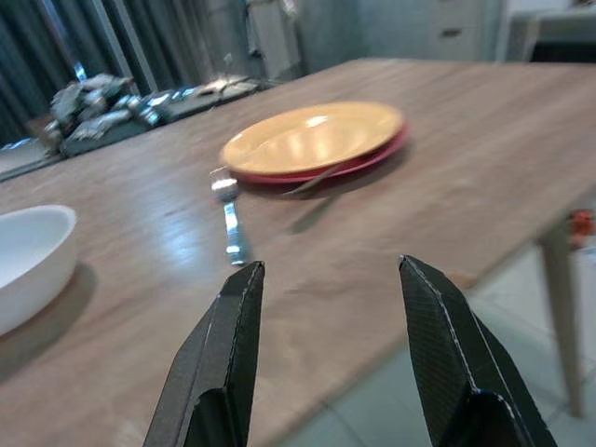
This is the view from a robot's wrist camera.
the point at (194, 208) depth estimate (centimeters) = 38.5
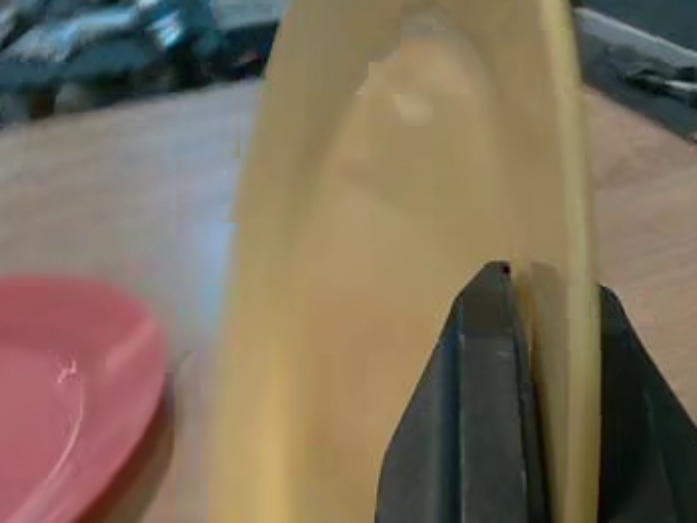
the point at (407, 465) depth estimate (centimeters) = 7.4
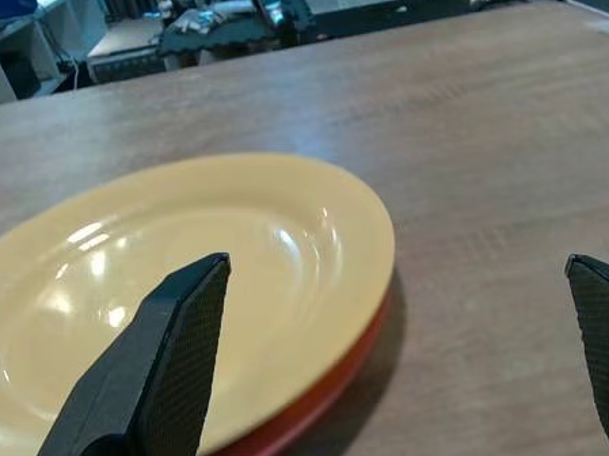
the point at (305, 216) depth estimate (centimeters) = 28.0
